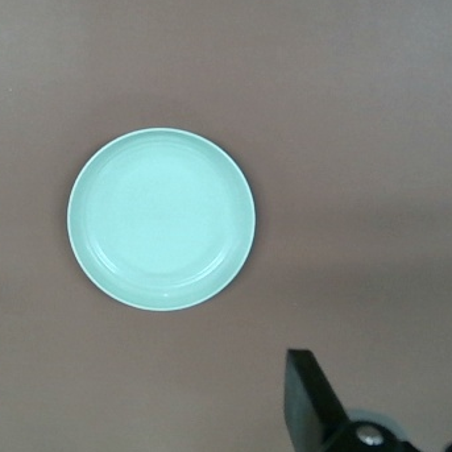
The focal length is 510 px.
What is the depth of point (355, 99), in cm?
54.3
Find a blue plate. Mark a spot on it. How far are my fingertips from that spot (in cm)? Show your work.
Where the fingertips would meet: at (139, 360), depth ≈ 16.4 cm
Blue plate: at (162, 206), depth ≈ 55.8 cm
Ahead = object depth - fingertip depth = 55.8 - 16.4 = 39.4 cm
Right of the fingertips ≈ -0.1 cm
Down from the fingertips ≈ -2.5 cm
Straight-line distance = sqrt(ahead^2 + right^2 + down^2) = sqrt(39.4^2 + (-0.1)^2 + (-2.5)^2) = 39.5 cm
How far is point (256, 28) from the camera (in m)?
0.53
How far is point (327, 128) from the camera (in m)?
0.55
